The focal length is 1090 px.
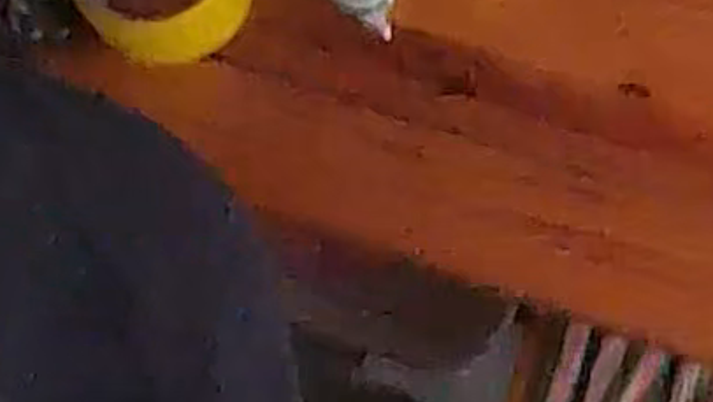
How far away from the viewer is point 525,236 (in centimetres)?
62.3

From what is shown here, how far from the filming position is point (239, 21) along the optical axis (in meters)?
0.66

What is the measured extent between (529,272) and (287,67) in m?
0.19

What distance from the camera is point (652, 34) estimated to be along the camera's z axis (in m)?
0.64

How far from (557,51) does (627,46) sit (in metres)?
0.04

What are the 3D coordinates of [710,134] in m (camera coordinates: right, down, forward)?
(0.206, -0.039, 0.615)

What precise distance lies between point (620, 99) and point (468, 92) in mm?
91

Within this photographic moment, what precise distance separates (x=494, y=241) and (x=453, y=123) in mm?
75

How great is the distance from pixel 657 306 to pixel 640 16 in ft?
0.58

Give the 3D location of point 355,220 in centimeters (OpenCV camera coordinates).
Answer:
(0.0, 1.1, 64.1)

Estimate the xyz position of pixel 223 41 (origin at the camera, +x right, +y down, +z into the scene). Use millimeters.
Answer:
(-78, -96, 662)

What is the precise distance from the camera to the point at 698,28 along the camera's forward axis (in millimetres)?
634

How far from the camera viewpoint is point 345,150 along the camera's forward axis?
648 mm

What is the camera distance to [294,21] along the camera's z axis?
0.66 metres

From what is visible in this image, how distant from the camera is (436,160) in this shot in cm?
64.1

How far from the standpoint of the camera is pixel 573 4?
2.150 ft

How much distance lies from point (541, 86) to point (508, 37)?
0.122ft

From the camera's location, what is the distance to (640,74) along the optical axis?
63.2cm
